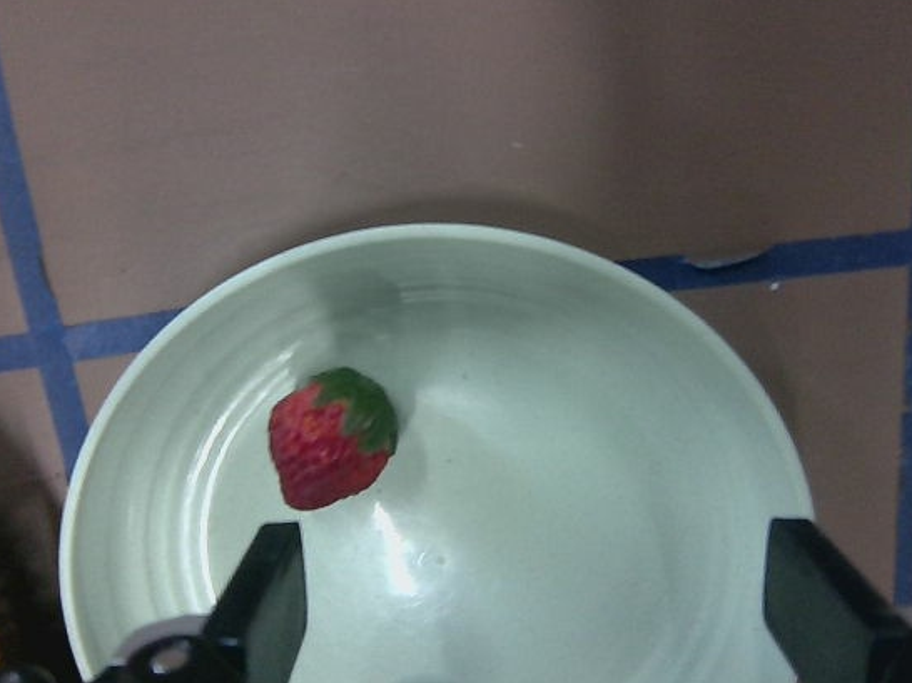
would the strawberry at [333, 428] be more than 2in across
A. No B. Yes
A. No
